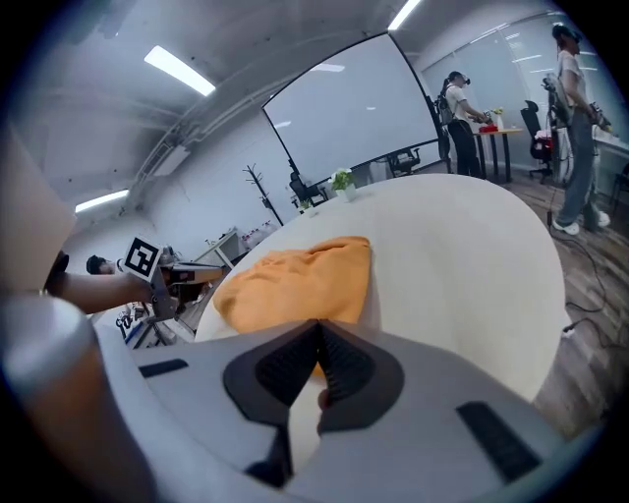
Operator: Which is nearer to the camera, would you say: the spot at column 326, row 143 or the spot at column 194, row 222?
Robot: It's the spot at column 326, row 143.
Operator: Which is nearer to the camera, would you say: the spot at column 315, row 148 or the spot at column 271, row 216?
Robot: It's the spot at column 315, row 148.
Operator: Which is nearer to the camera, would you say: the spot at column 223, row 192 or the spot at column 351, row 138?
Robot: It's the spot at column 351, row 138.
Operator: Tell me the distance from the camera to the spot at column 195, row 209.
Robot: It's roughly 10.0ft from the lens.
